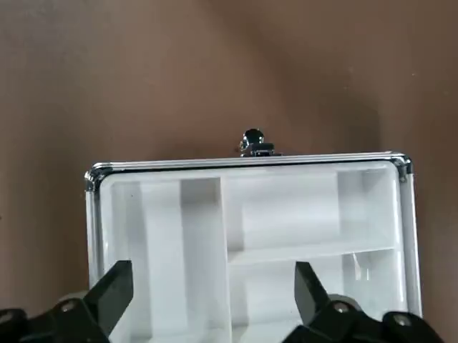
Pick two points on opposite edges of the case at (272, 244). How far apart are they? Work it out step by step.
Real size ≈ 24.8 cm
Edge pixels: (89, 256), (416, 236)
Size in the image = √((416 - 89)² + (256 - 236)²) = 328 px
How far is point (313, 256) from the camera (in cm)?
24.0
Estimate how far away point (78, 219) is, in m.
0.296
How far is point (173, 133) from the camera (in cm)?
31.4
